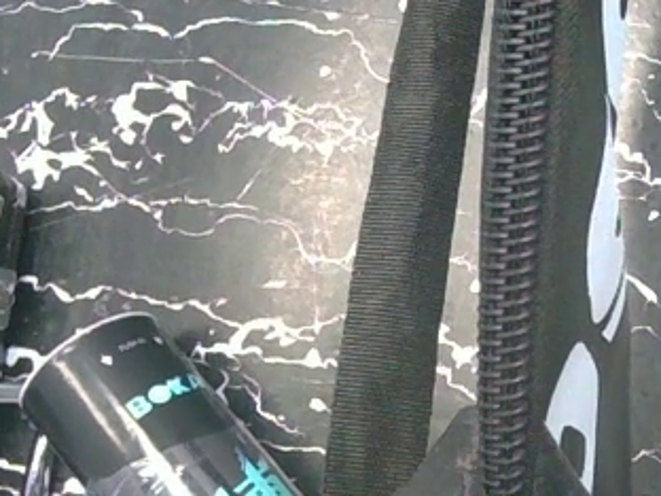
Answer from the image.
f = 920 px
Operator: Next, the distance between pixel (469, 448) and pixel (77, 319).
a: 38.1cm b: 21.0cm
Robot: a
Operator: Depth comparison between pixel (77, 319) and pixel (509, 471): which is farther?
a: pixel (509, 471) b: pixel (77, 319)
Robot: b
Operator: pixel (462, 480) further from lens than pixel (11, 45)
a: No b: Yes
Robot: a
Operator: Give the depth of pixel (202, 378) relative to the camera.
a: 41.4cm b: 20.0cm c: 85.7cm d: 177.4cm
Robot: a
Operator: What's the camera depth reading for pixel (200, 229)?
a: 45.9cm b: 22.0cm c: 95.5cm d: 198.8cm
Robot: a
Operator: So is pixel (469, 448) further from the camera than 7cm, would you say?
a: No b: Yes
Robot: b
